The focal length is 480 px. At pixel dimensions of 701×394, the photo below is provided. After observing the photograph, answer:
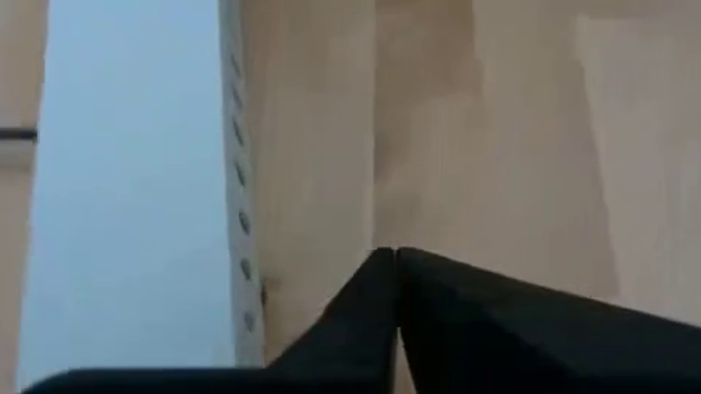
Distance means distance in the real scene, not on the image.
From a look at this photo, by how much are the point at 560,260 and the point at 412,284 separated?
10.3cm

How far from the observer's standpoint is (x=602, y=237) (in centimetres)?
17.0

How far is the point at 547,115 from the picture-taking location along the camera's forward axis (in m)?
0.19

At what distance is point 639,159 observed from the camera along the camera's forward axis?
0.18 metres

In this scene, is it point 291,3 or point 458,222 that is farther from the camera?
point 291,3

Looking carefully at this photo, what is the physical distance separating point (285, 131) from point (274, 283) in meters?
0.06

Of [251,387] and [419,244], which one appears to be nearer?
[251,387]

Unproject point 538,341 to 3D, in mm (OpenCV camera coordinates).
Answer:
(20, 15, 51)

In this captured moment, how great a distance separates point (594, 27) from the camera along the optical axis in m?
0.20

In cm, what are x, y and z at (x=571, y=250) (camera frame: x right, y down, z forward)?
(7.8, 1.9, 16.8)

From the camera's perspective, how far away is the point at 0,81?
7.32 inches

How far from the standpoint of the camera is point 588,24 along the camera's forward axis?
20.2 cm

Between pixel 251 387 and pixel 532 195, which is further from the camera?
pixel 532 195

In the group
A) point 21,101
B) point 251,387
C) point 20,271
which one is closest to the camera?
point 251,387

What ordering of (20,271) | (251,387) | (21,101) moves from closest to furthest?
(251,387) < (20,271) < (21,101)

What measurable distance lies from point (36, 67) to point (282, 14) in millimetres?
99

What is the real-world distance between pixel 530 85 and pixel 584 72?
0.02 m

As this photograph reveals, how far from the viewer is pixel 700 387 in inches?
1.42

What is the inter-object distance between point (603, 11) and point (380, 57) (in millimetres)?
101

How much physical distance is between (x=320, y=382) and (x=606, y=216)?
0.553ft

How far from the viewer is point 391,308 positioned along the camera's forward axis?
0.235ft

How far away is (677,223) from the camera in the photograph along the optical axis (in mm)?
172

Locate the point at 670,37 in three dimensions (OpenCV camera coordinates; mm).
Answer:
(136, -68, 200)
